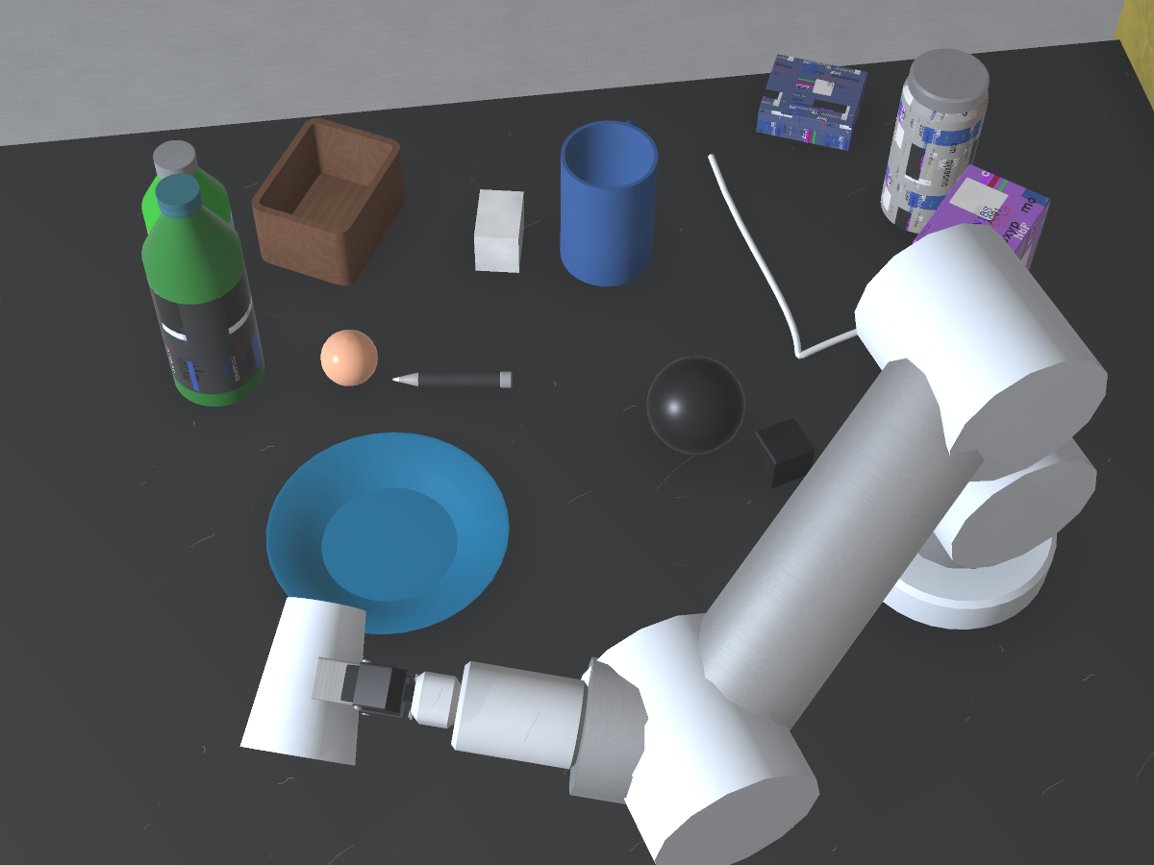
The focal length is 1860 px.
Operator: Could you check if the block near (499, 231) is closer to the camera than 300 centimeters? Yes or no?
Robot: yes
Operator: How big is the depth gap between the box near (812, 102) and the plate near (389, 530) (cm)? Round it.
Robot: approximately 23 centimeters
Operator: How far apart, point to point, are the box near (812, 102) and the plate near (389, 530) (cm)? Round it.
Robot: approximately 54 centimeters
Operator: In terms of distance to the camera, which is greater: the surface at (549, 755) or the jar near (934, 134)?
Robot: the jar near (934, 134)
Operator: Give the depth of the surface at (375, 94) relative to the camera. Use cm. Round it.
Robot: approximately 263 centimeters
